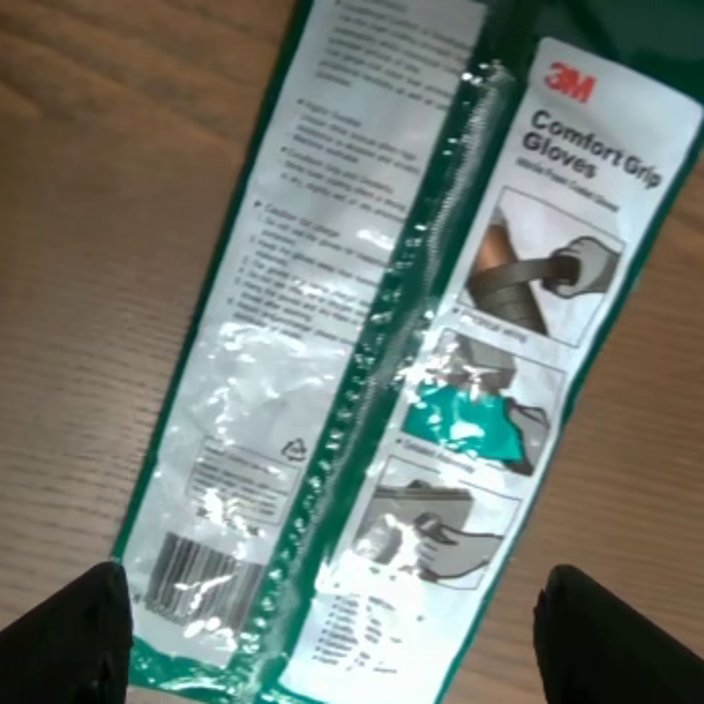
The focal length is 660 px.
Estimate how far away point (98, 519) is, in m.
0.242
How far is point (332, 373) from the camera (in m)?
0.221
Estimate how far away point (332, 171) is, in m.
0.208
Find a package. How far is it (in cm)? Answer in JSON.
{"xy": [483, 129], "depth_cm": 20.4}
